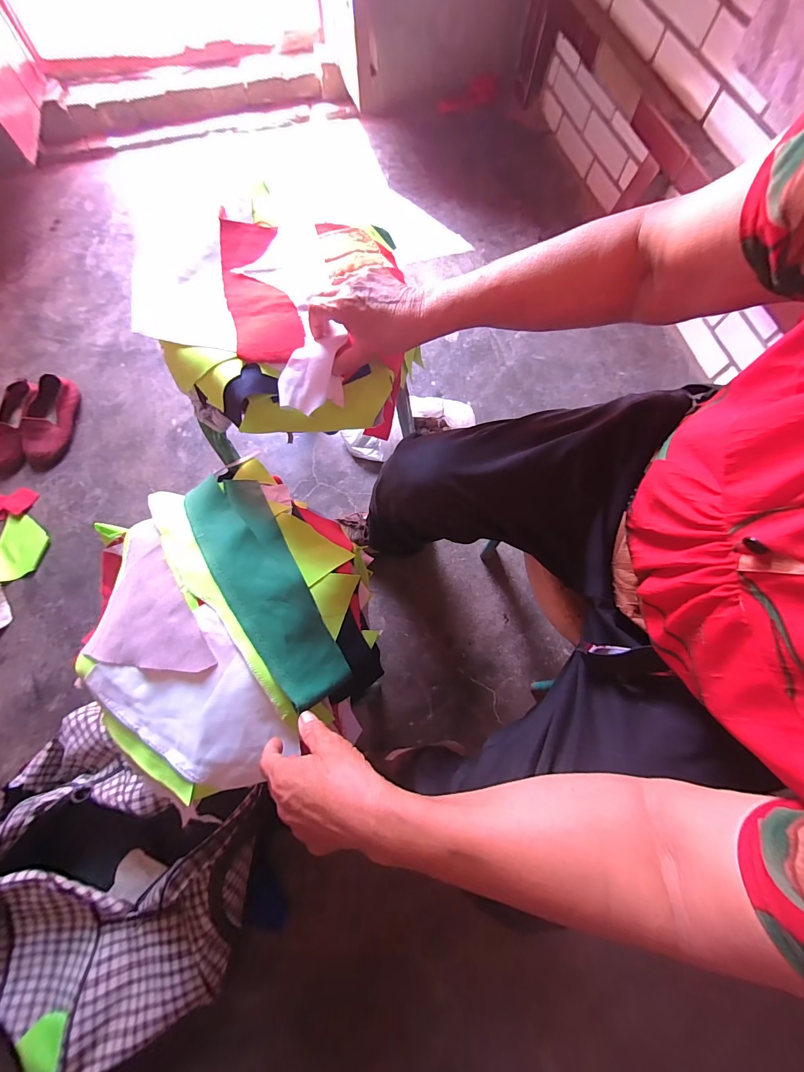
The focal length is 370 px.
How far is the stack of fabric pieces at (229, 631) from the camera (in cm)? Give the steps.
Edge pixels: (96, 700), (361, 553)
True span parallel to the image plane ~ 37.6 cm
Span in the image = sqrt((361 - 96)**2 + (700 - 553)**2) = 303 px
Distance = focal length * true span / span in the image = 370 * 37.6 / 303 = 45.9 cm
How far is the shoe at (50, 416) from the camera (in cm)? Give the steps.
Edge pixels: (58, 376), (35, 471)
True span parallel to the image plane ~ 21.8 cm
Span in the image = sqrt((58 - 35)**2 + (471 - 376)**2) = 98 px
Distance = focal length * true span / span in the image = 370 * 21.8 / 98 = 82.3 cm
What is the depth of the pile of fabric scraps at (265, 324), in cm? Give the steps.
Edge pixels: (131, 278), (403, 278)
True span parallel to the image plane ~ 33.3 cm
Span in the image = 403 - 131 = 272 px
Distance = focal length * true span / span in the image = 370 * 33.3 / 272 = 45.3 cm
